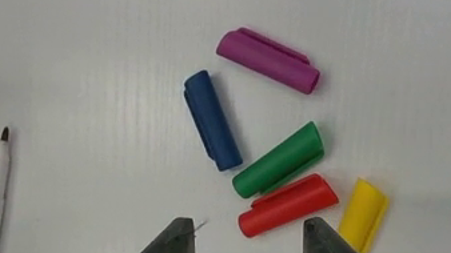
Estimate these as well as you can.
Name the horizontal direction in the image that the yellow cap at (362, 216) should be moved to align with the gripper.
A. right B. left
B.
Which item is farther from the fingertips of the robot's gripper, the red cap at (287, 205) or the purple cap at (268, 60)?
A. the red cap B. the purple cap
B.
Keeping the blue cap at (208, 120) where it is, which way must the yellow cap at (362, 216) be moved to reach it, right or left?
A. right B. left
B.
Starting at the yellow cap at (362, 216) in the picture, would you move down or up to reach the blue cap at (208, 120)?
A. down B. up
B.
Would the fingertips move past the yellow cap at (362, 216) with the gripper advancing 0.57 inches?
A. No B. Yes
A.
